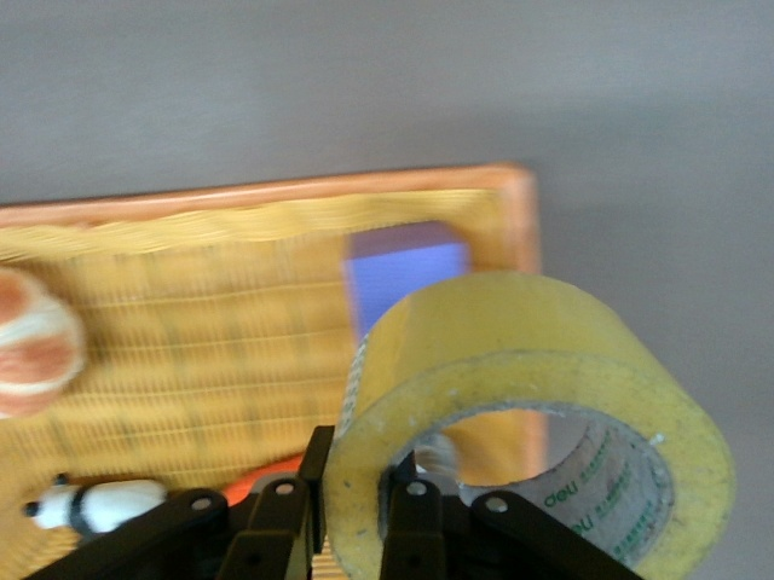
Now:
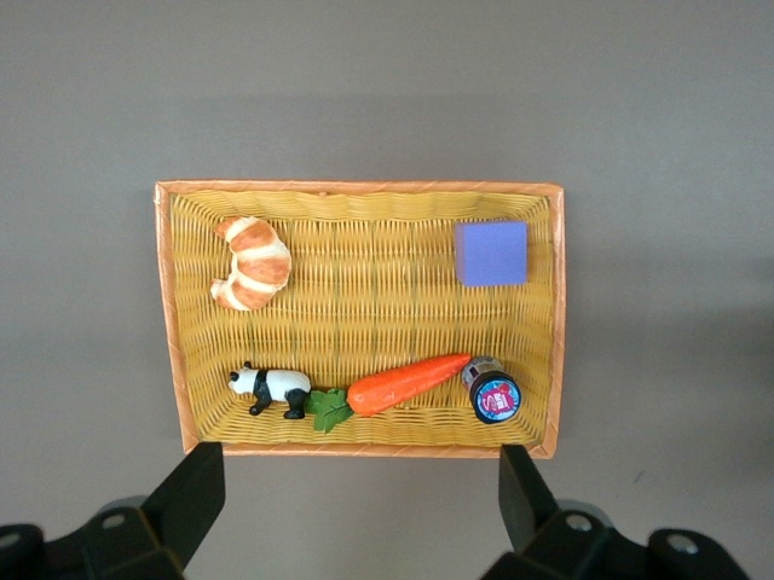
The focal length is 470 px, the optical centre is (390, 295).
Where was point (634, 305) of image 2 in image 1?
[647, 325]
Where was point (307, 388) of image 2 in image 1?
[153, 505]
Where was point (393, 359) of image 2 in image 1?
[288, 443]
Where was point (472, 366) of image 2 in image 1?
hidden
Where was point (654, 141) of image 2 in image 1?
[684, 55]
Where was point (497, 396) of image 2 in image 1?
hidden
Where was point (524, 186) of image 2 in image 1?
[454, 174]
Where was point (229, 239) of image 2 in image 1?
out of view
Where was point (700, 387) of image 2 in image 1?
[741, 425]
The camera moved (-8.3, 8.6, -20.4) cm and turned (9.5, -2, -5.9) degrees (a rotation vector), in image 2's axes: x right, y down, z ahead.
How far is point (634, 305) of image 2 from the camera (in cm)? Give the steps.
In image 1: (647, 325)
Lens distortion: small
With the camera's turn undone = (647, 325) rotated by (-9.5, 2, 5.9) degrees = (668, 435)
Disparity in y = 435 - 305 = 130 px
Pixels from centre = 435 - 295 = 140 px
Depth = (focal length * move down - pixels from centre * move ahead) / disparity = (470 * 8.6 - 140 * (-20.4)) / 130 = (4042 - (-2856)) / 130 = 6898 / 130 = 53.1 cm
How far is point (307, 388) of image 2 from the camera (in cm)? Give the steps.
In image 1: (153, 505)
Lens distortion: small
With the camera's turn undone = (153, 505) rotated by (-9.5, 2, 5.9) degrees = (127, 574)
Disparity in y = 574 - 388 = 186 px
Pixels from centre = 574 - 295 = 279 px
Depth = (focal length * move down - pixels from centre * move ahead) / disparity = (470 * 8.6 - 279 * (-20.4)) / 186 = (4042 - (-5691.6)) / 186 = 9733.6 / 186 = 52.3 cm
